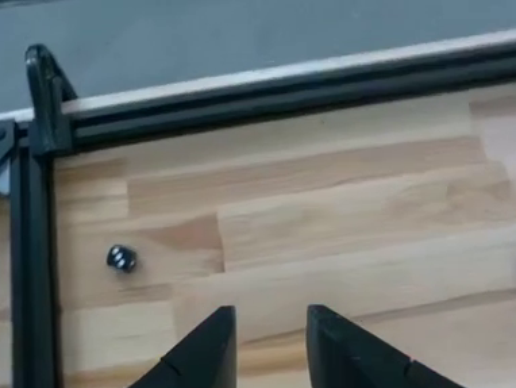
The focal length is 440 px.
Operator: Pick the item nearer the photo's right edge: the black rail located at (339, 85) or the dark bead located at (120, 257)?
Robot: the black rail
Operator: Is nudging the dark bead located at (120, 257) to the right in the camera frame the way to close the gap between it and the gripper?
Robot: yes
